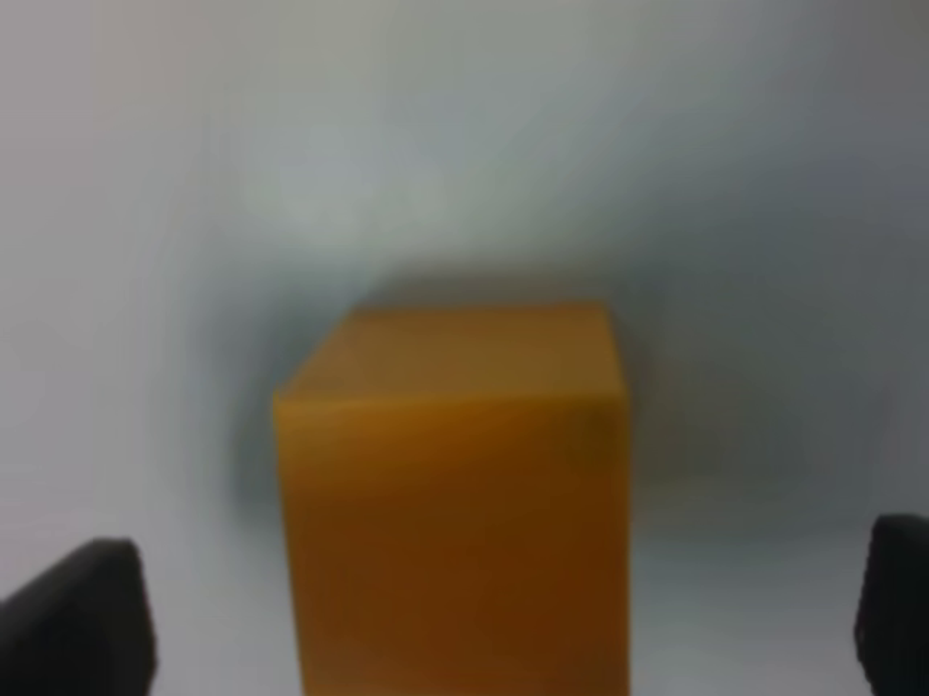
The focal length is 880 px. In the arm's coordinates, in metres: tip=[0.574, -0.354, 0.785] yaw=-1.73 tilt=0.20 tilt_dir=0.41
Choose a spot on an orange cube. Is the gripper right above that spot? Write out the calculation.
Orange cube: pixel (457, 495)
Going straight down, the gripper lands at: (485, 569)
Gap right in the picture ≈ -0.003 m
Gap up in the picture ≈ 0.019 m
Picture right, in the arm's axes = (cos(yaw), sin(yaw)) = (cos(-1.73), sin(-1.73)) = (-0.159, -0.987)
Picture up, in the arm's axes = (-sin(yaw), cos(yaw)) = (0.987, -0.159)
Move = gap right * picture right + gap up * picture up = -0.003 * (-0.159, -0.987) + 0.019 * (0.987, -0.159) = (0.019, 0.000) m
New position = tip + move = (0.574, -0.354) + (0.019, 0.000) = (0.593, -0.354) m
Length of the move = sqrt(0.019^2 + 0.000^2) = 0.019 m
Lined up (within 0.02 m)? 0.019 < 0.02, so yes
